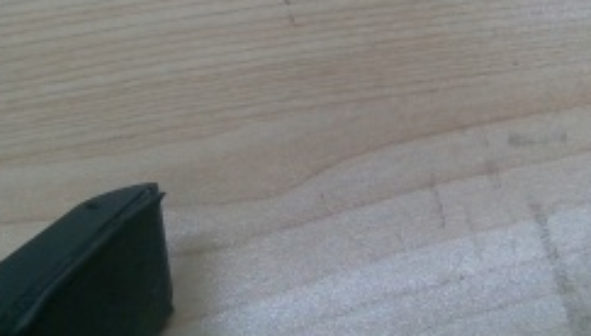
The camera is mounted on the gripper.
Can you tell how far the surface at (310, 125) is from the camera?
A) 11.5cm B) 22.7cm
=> A
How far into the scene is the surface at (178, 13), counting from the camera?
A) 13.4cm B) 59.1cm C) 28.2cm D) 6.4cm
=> A
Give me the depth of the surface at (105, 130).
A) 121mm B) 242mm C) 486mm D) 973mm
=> A
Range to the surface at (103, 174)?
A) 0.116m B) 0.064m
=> A
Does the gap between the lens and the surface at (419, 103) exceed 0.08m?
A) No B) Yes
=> B
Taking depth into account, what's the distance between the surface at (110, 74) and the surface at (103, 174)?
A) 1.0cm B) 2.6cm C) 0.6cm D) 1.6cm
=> B
